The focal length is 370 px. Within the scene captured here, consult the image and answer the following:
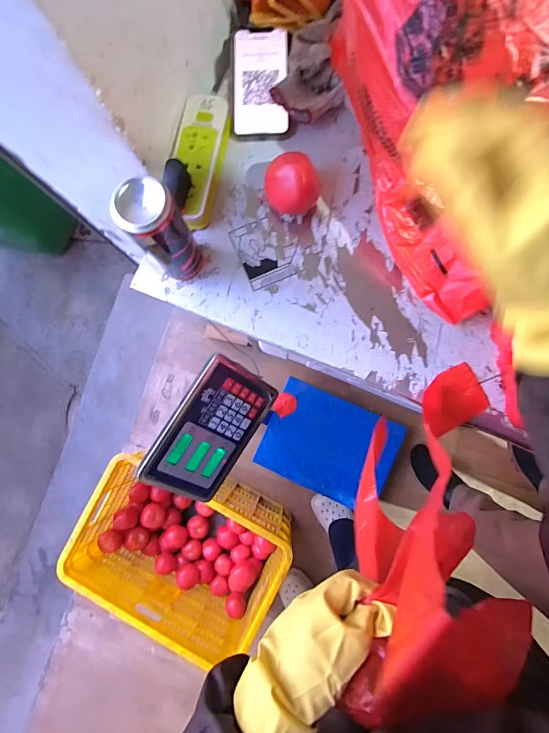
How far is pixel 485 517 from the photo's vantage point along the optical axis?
33.16 inches

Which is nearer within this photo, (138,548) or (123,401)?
(138,548)

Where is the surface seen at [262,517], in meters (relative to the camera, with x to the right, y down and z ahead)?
(-0.032, 0.407, 0.993)

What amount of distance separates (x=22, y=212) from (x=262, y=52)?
52.94 inches

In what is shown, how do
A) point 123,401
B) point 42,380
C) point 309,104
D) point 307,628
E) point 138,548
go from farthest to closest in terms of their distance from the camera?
point 42,380 > point 123,401 > point 138,548 > point 309,104 > point 307,628

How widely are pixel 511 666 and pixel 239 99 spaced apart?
2.121ft

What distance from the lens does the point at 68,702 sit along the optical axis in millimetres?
1223

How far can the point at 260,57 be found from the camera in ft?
1.540

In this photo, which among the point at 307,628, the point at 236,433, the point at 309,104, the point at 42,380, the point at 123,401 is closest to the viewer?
the point at 307,628

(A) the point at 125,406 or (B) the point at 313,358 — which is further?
(A) the point at 125,406

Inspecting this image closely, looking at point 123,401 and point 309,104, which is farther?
point 123,401

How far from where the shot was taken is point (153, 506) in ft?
3.604

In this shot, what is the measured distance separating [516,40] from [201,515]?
117.2 cm

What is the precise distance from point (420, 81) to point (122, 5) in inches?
10.46

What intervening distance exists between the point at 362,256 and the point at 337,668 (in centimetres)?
40.7

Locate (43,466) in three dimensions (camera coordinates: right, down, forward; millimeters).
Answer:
(-1034, 445, 1641)

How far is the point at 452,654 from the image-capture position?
0.899ft

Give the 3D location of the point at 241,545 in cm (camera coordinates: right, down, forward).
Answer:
(-10.0, 53.8, 110.3)

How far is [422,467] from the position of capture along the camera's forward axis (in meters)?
1.093

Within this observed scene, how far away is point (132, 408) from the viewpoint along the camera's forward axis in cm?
140.3

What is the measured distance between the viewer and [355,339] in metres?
0.444

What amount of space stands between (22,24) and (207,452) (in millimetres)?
524

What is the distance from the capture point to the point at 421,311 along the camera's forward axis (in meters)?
0.444
